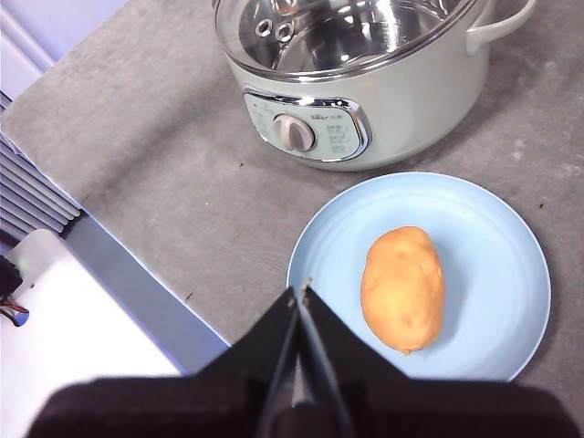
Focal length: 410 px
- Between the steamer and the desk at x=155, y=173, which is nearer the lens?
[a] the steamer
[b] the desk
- a
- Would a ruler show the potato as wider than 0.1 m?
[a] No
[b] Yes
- a
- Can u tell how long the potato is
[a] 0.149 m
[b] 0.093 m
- b
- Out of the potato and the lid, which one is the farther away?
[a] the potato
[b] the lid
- b
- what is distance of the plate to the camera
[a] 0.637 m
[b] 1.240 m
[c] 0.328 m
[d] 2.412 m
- c
